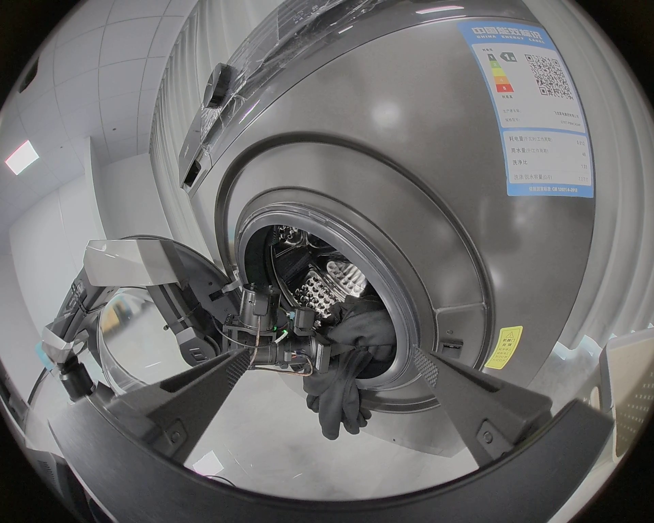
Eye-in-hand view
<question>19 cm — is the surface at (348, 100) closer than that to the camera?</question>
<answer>yes</answer>
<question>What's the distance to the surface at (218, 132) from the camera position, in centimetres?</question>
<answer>17.3</answer>
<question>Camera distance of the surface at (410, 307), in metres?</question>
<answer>0.148</answer>
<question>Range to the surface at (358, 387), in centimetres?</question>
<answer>27.2</answer>
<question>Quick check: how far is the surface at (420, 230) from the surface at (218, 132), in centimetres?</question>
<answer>25.7</answer>
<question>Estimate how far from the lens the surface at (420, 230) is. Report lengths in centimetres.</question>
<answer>11.5</answer>
